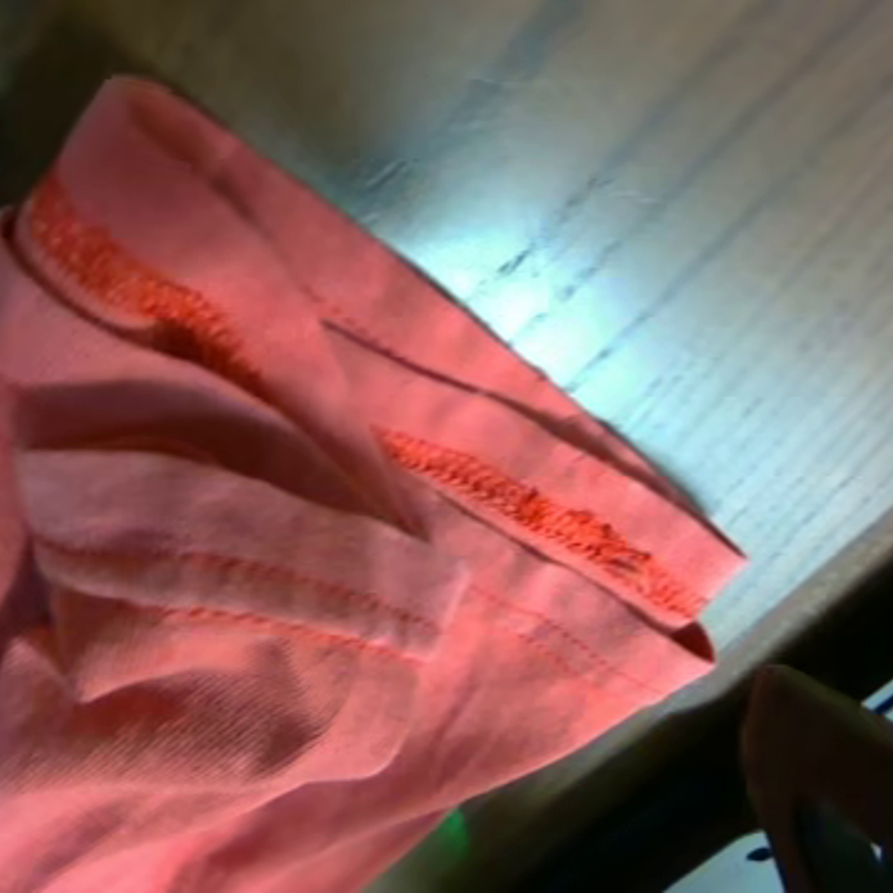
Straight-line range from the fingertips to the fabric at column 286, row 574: 2.9cm.
